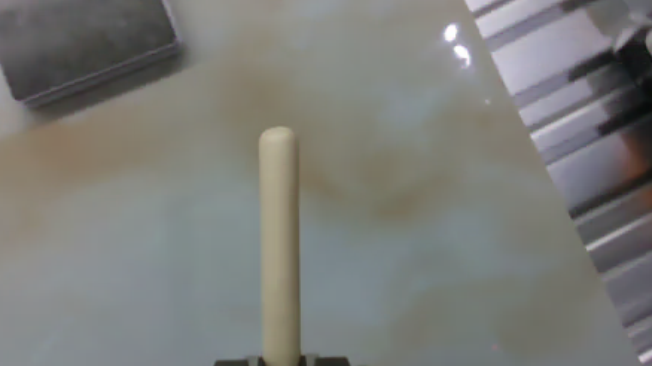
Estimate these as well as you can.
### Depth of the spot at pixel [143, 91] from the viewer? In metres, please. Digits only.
0.400

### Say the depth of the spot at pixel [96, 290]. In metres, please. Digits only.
0.401

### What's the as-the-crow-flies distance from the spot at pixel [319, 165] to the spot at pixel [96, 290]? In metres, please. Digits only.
0.155

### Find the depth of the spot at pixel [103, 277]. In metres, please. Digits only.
0.401

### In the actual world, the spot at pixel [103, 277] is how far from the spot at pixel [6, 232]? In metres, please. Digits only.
0.063

